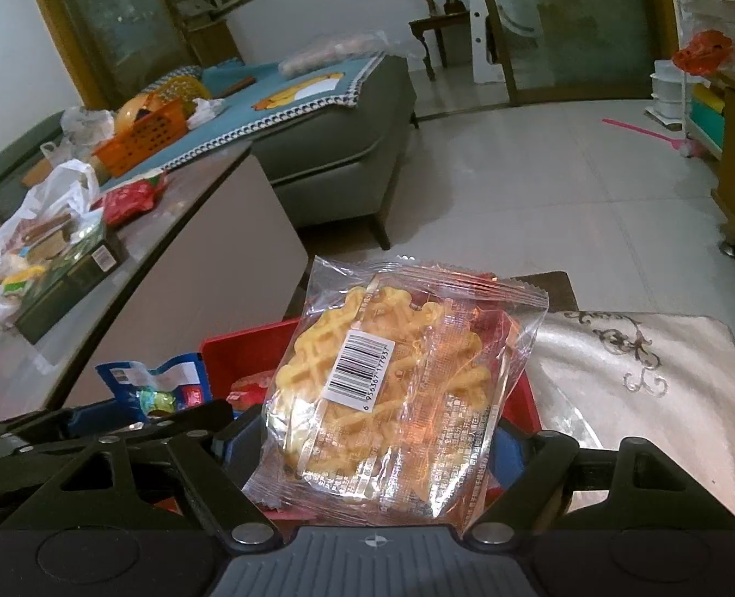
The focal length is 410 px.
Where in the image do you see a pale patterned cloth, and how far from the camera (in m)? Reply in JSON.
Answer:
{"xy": [649, 387], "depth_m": 0.261}

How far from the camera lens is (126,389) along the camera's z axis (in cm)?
18.9

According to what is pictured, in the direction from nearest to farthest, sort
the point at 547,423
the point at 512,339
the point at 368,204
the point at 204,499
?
the point at 204,499 < the point at 512,339 < the point at 547,423 < the point at 368,204

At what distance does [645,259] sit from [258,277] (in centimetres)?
76.5

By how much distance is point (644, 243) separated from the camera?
0.726 m

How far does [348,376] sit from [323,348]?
0.014 m

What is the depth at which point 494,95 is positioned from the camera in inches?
65.91

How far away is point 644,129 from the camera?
3.527 feet

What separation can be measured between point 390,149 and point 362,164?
17.0cm

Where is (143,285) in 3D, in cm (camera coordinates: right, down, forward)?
(-28.2, -1.9, 45.7)

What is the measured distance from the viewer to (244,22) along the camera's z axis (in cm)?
255.2

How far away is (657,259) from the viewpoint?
683 mm

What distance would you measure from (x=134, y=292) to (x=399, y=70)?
1004 millimetres

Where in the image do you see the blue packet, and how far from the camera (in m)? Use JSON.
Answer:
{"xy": [159, 381], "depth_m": 0.187}

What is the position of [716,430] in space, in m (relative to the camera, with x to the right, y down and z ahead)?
(0.263, 0.095, 0.208)

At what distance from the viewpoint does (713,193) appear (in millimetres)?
579

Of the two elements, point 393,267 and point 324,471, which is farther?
point 393,267

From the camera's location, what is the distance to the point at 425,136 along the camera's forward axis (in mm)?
1492

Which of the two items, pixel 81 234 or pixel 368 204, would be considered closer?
pixel 81 234
